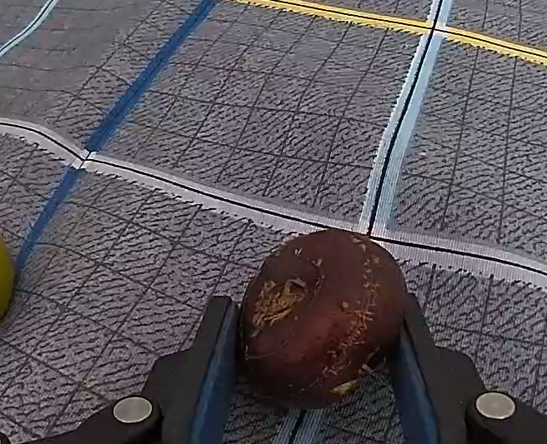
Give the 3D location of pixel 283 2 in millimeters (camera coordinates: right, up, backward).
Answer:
(4, 100, -221)

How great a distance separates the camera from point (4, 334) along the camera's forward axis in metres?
0.14

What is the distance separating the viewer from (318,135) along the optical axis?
6.63 inches

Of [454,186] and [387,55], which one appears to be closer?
[454,186]

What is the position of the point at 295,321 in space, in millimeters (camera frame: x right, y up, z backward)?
(4, -21, -104)

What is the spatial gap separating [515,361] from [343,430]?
46 millimetres

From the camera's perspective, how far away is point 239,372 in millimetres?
114

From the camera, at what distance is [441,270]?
135 mm

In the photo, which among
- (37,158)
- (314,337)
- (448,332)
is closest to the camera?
(314,337)

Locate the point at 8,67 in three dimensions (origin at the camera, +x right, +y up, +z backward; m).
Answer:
(-0.131, 0.073, -0.220)

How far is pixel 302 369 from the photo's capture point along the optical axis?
0.10m

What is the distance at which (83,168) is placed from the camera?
172 millimetres

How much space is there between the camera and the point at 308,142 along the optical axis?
0.17 metres

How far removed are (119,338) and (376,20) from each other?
0.534 feet

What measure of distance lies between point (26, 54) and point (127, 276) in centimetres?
14.8

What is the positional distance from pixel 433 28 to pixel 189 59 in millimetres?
103

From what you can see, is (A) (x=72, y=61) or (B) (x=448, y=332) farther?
(A) (x=72, y=61)

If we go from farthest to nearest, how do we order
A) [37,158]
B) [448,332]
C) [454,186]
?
1. [37,158]
2. [454,186]
3. [448,332]

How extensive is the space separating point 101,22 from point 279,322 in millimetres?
193

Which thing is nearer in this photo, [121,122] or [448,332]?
[448,332]

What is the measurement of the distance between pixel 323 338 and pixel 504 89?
127mm

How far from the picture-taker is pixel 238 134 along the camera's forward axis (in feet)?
0.57

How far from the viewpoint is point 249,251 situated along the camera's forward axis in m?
0.14
